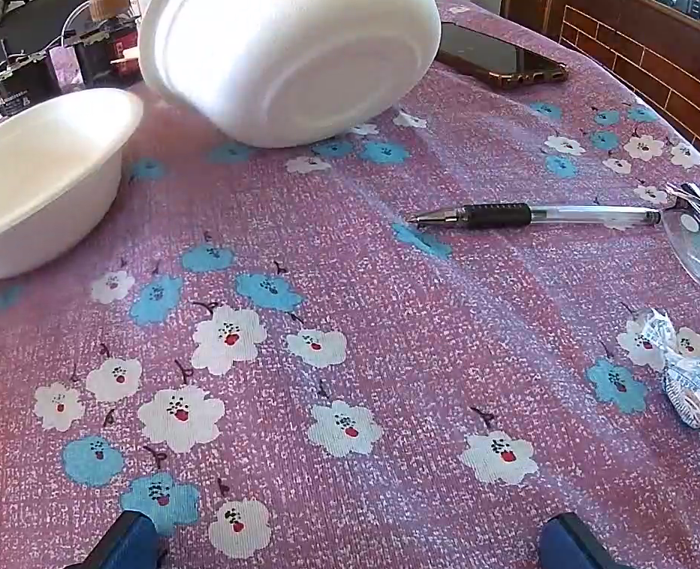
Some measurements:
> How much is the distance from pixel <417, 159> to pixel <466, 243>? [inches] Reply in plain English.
That's roughly 2.6 inches.
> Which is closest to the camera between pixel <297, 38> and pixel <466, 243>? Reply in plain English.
Pixel <297, 38> is the nearer one.
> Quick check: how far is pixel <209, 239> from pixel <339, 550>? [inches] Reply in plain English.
Roughly 5.1 inches.
